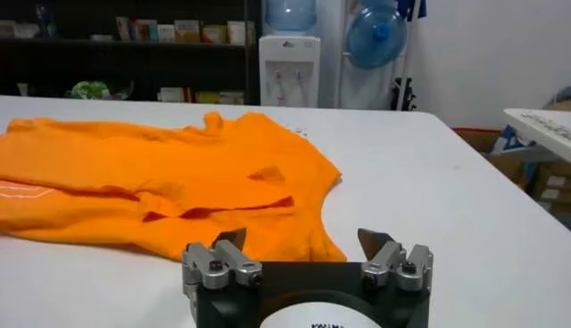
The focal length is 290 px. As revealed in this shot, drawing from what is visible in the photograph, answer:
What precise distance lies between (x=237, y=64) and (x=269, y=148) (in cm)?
150.8

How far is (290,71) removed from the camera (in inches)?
57.60

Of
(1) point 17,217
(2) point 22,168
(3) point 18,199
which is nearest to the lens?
(1) point 17,217

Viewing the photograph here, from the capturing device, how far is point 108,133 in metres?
0.481

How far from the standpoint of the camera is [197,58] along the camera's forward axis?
5.931 ft

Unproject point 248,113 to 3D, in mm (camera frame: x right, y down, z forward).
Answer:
(-77, -98, 557)

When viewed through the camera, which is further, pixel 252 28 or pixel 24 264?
pixel 252 28

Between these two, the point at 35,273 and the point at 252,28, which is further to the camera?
the point at 252,28

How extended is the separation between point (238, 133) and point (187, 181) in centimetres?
16.5

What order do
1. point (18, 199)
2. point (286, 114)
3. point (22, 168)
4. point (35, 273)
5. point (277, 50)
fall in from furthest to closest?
point (277, 50) → point (286, 114) → point (22, 168) → point (18, 199) → point (35, 273)

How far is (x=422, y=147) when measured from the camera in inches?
18.34

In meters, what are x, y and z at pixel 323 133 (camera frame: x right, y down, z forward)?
(0.061, -0.056, 0.516)

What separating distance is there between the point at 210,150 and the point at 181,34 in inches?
59.85

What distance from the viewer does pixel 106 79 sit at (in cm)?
191.8

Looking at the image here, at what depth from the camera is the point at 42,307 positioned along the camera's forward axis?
8.11 inches

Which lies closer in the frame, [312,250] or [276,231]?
[312,250]

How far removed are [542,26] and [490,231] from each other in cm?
196.8

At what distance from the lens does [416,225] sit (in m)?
0.291

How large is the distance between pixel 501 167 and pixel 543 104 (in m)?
0.612

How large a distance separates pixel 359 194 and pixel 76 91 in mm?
1965

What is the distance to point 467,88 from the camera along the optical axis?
5.852 feet

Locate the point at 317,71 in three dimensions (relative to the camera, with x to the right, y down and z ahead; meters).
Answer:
(0.141, -0.465, 1.453)

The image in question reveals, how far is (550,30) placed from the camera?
1.607 meters
